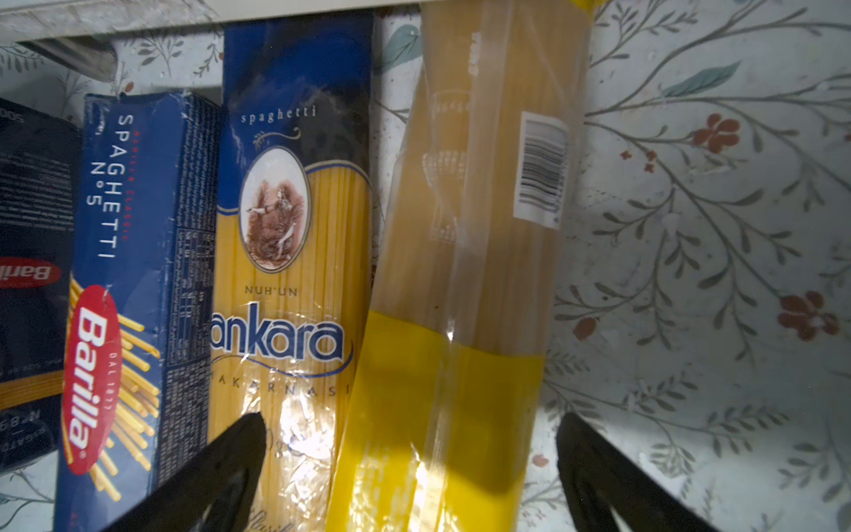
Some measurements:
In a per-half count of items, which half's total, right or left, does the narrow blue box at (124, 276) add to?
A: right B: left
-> B
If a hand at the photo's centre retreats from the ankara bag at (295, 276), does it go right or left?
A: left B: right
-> B
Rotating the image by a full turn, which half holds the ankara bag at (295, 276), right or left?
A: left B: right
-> A
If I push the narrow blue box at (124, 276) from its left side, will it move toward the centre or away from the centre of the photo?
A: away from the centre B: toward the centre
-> B
